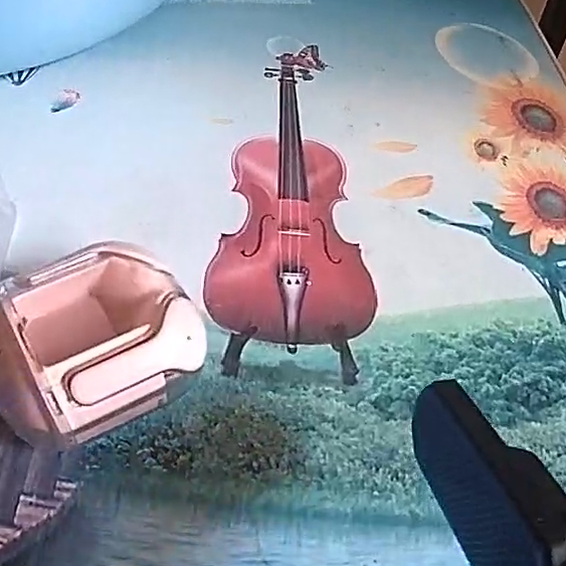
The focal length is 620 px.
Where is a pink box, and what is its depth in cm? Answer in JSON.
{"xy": [87, 354], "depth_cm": 12.1}
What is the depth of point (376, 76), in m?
0.228
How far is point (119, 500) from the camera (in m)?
0.126
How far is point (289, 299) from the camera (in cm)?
16.2
